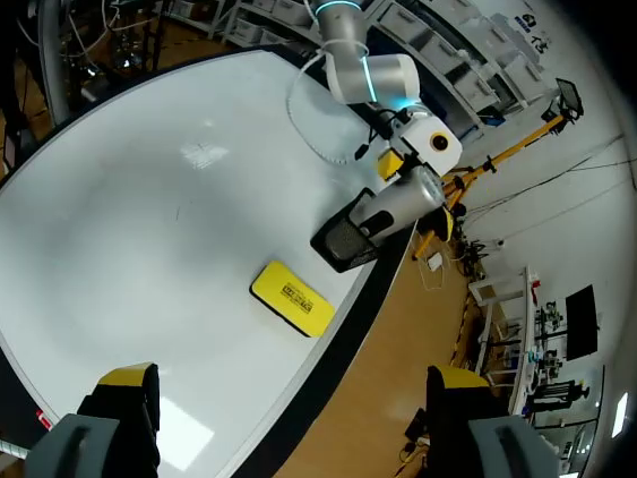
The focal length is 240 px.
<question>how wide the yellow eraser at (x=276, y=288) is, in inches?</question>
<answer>2.1 inches</answer>
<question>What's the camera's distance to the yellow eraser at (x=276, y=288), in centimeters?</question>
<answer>29.5 centimeters</answer>
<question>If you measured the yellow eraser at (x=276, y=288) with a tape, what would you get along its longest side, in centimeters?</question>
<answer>11.0 centimeters</answer>
